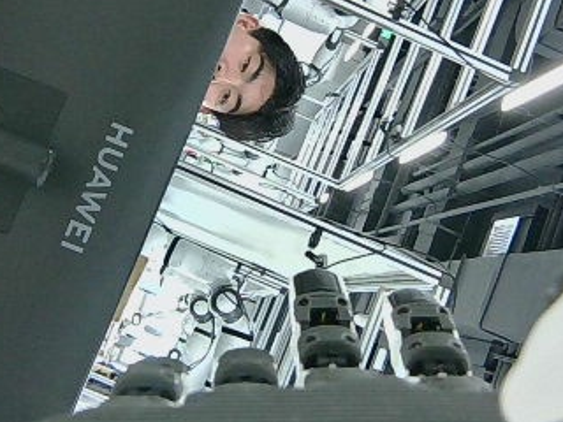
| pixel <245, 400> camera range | 11.4 cm |
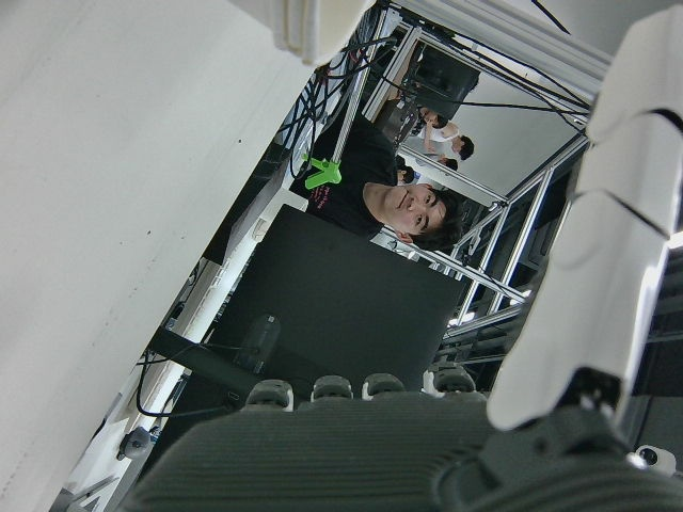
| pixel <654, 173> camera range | 8.5 cm |
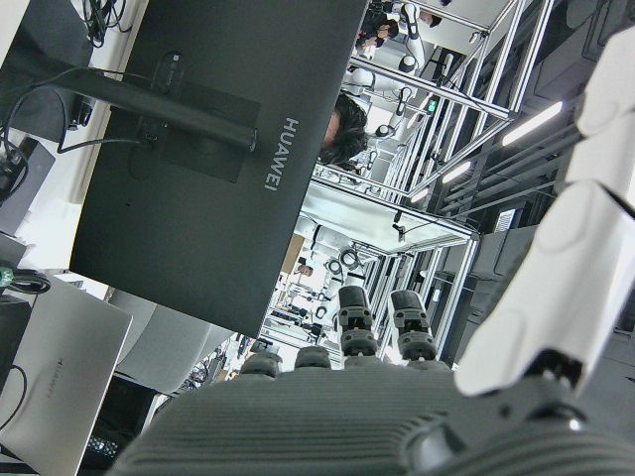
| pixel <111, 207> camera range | 68.5 cm |
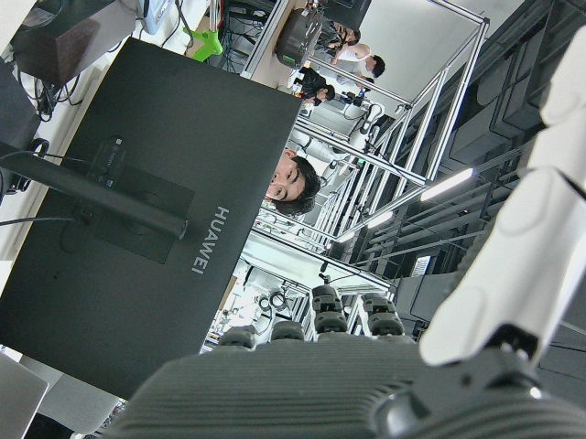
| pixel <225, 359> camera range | 10.6 cm |
